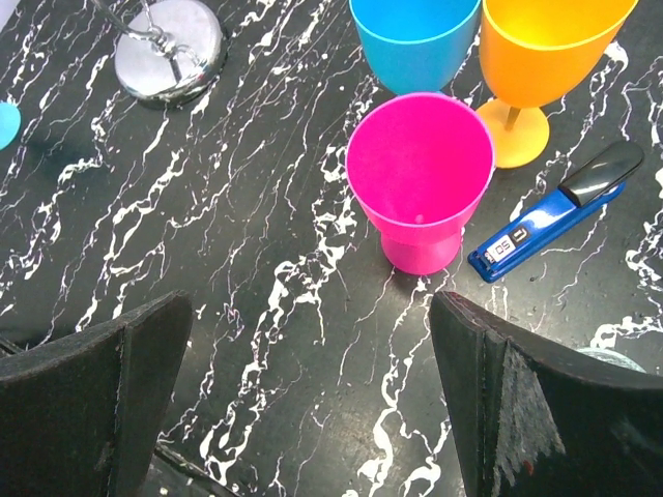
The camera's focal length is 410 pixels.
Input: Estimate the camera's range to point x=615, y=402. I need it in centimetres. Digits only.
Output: 5.7
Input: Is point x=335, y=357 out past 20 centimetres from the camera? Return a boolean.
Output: true
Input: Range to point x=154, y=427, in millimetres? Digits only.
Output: 115
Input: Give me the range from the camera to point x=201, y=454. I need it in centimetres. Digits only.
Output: 38.6
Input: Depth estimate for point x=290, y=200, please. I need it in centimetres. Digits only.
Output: 42.6
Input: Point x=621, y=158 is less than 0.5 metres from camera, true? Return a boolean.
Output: true
